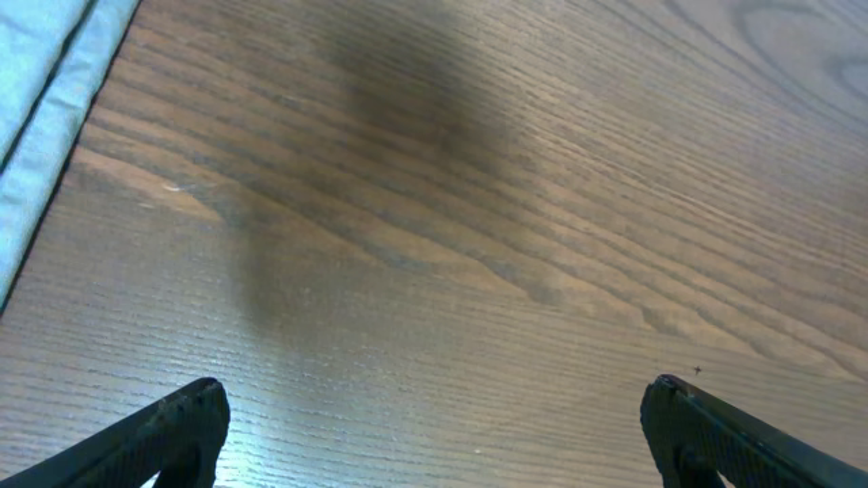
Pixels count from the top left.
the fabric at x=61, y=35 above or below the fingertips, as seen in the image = above
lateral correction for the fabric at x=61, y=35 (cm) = left 15.5
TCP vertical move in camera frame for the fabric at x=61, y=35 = up
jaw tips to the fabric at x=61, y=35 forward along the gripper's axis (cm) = 12.9
